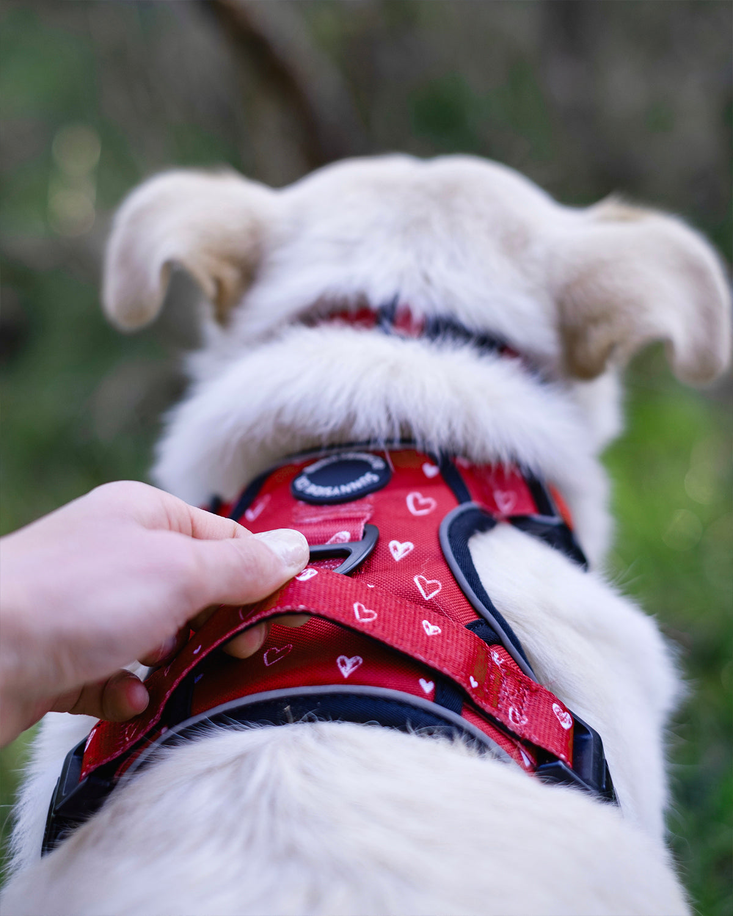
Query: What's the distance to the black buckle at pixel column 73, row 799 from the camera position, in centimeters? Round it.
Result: 35 cm.
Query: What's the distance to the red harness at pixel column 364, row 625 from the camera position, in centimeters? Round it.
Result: 35 cm.
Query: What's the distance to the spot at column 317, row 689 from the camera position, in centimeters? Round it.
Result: 35 cm.
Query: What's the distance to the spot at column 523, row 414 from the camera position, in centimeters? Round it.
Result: 49 cm.
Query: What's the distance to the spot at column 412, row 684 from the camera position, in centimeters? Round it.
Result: 35 cm.
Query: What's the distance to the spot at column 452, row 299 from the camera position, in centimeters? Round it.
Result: 52 cm.
